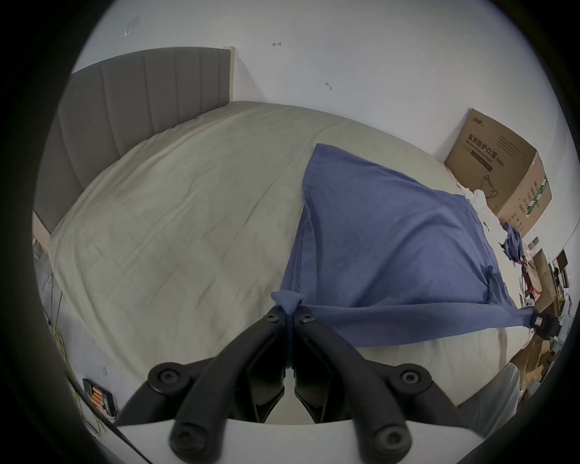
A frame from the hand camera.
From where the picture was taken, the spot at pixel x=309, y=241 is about 8.6 inches away.
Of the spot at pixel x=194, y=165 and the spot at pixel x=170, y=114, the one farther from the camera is the spot at pixel x=170, y=114.
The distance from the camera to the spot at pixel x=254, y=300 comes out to 6.4 inches.
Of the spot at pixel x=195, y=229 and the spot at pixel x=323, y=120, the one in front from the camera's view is the spot at pixel x=195, y=229.
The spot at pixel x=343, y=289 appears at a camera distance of 6.9 inches.
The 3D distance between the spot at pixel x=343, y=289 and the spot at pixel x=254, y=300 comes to 3.8 inches.
